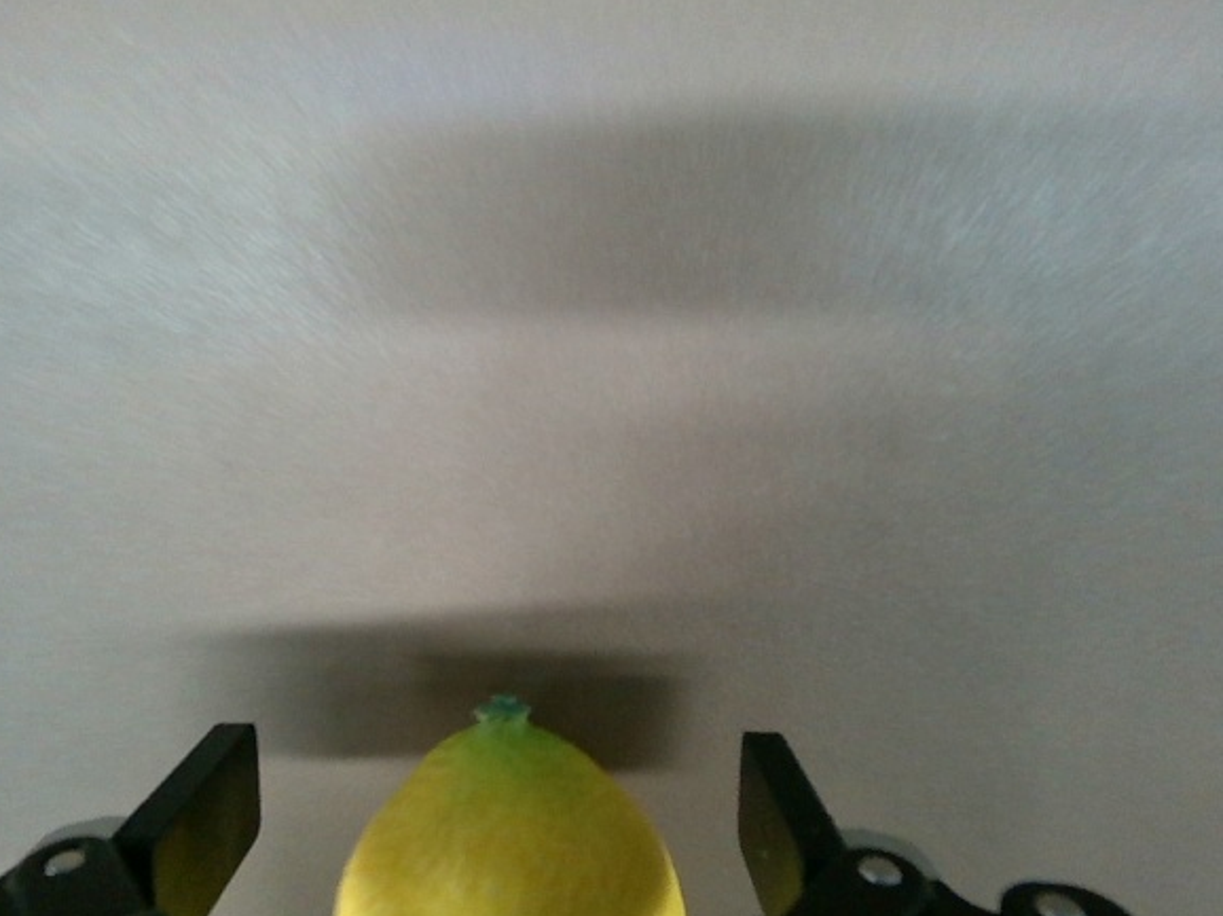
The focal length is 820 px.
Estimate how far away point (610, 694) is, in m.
0.160
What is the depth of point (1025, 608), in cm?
15.5
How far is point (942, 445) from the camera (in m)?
0.147
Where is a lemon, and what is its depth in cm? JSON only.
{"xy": [510, 849], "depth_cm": 12.5}
